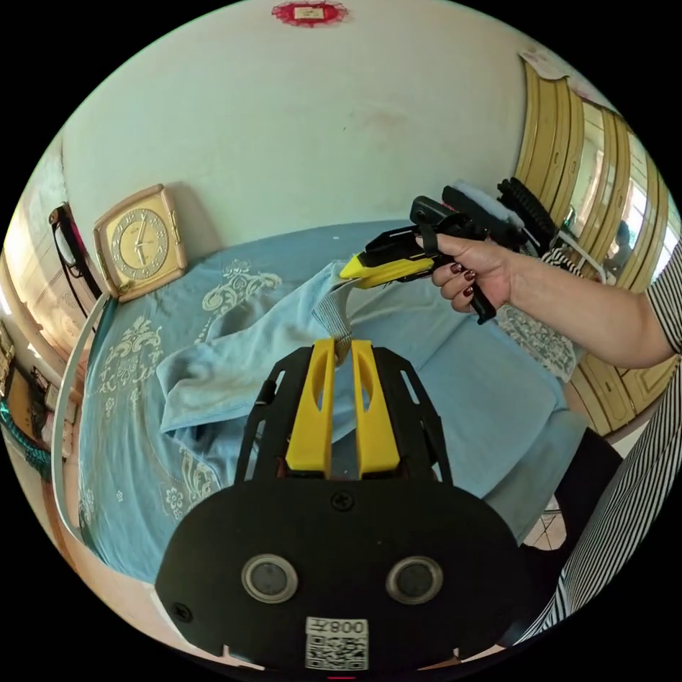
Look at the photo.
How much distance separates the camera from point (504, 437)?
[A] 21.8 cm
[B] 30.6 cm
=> B
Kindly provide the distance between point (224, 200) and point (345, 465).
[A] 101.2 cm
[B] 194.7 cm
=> A
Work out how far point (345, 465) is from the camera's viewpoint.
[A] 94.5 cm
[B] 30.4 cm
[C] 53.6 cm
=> B
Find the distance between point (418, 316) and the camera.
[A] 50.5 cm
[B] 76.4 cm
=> A
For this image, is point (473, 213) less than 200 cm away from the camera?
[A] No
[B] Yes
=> B
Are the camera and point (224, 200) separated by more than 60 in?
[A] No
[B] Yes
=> A
